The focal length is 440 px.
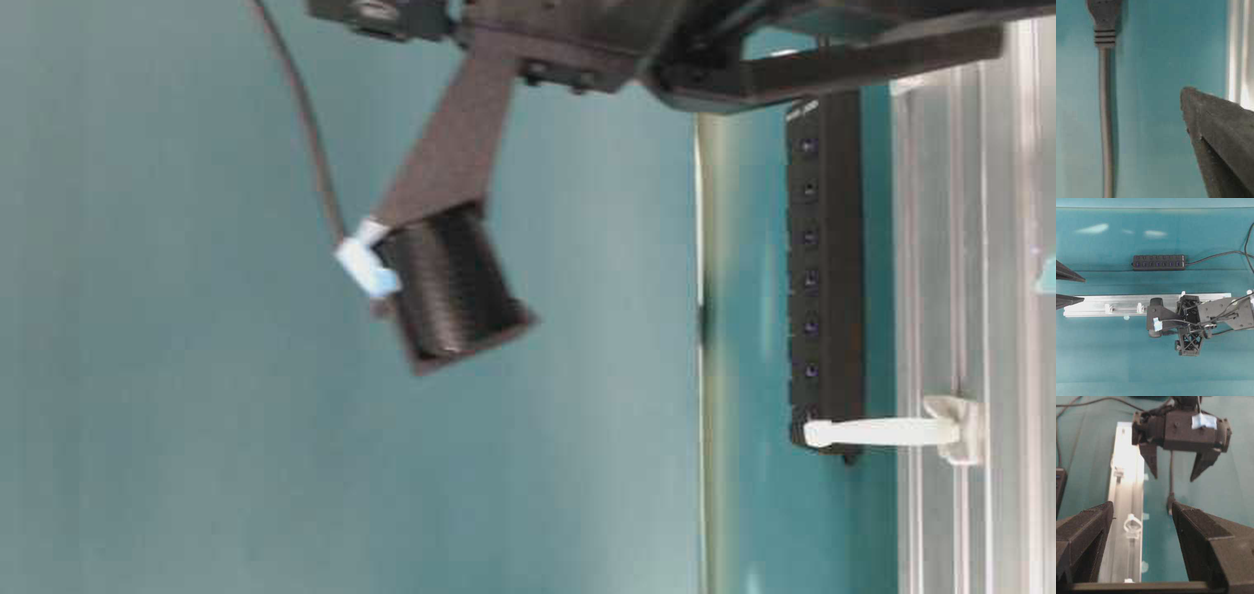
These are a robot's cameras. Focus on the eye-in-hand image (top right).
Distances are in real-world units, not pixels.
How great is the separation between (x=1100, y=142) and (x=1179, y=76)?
0.163 ft

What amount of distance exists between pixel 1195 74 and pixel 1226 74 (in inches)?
0.55

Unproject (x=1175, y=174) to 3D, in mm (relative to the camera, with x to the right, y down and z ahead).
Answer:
(10, 38, 221)

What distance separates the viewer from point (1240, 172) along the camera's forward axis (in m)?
0.100

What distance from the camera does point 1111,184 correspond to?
220 mm

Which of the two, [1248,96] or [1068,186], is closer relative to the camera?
[1248,96]

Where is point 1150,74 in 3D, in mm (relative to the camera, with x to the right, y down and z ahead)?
(-2, -11, 200)

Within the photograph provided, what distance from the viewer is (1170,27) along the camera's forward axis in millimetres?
192

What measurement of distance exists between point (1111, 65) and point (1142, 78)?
15 mm

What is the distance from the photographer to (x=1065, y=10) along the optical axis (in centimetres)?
18.6

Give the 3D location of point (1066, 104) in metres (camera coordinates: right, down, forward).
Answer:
(-0.041, 0.003, 0.203)

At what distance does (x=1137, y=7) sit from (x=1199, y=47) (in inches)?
1.31

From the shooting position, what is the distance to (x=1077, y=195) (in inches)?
8.74

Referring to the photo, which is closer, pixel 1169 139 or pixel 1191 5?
pixel 1191 5

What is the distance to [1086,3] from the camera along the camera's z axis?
0.177 meters

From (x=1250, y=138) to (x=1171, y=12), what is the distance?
103 millimetres

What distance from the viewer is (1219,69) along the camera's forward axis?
0.660ft

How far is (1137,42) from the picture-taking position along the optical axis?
194 mm

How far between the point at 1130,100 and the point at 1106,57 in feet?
0.081

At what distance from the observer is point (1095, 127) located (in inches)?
8.19
